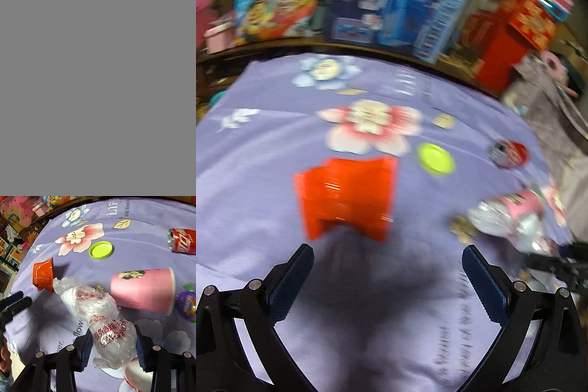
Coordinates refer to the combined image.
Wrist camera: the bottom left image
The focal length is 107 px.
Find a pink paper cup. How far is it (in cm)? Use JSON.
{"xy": [142, 290], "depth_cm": 13.2}
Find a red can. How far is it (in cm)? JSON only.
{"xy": [188, 241], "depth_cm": 15.5}
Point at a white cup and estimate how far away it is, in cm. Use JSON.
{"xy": [136, 378], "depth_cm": 12.6}
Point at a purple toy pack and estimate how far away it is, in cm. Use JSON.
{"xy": [193, 307], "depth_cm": 13.5}
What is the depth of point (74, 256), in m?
0.251
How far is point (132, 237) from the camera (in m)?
0.231
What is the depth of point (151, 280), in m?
0.127
